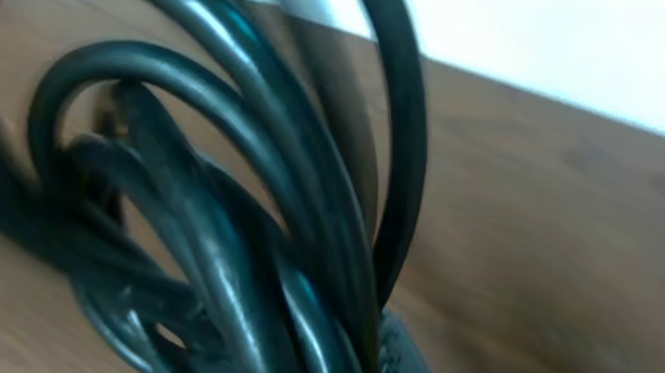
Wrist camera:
the spot at pixel (436,353) depth value (mm): 428
depth reading for the spot at pixel (529,100) (mm): 630
lens-to-spot at pixel (463,313) distance (mm): 450
3D dist the spot at pixel (640,247) to the spot at pixel (453,353) (mm): 228
depth at the spot at pixel (540,286) (mm): 471
the spot at pixel (461,76) depth (mm): 653
straight-line distance the spot at pixel (463,313) to the spot at pixel (436,353) (mm): 45
the spot at pixel (453,353) depth (from camera) (mm): 428
